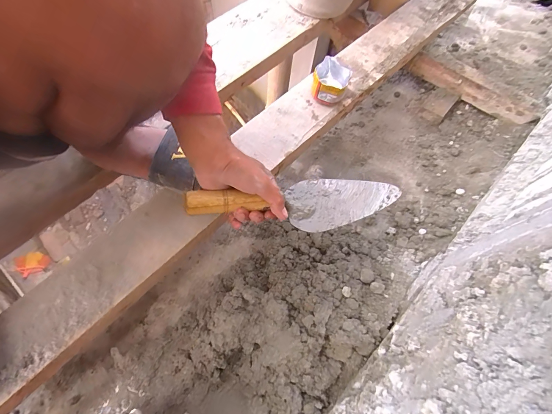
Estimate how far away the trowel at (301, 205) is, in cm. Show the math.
Edges: (185, 199), (397, 199)
Real size ≈ 31.2 cm
Size in the image = 397 − 185 = 212 px
Focal length ≈ 310 px
Depth = focal length × real size / size in the image = 310 × 31.2 / 212 = 45.6 cm
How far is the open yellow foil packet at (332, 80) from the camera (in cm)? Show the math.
Edges: (337, 59), (317, 102)
Real size ≈ 8.9 cm
Size in the image = √((337 − 317)² + (102 − 59)²) = 47 px
Depth = focal length × real size / size in the image = 310 × 8.9 / 47 = 58.7 cm
